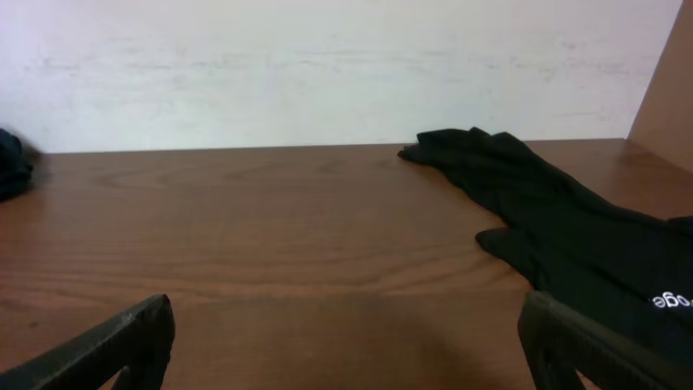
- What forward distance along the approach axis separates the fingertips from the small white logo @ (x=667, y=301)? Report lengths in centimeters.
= 17
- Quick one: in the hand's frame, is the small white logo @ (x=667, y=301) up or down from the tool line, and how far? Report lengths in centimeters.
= down: 14
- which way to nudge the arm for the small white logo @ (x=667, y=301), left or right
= right
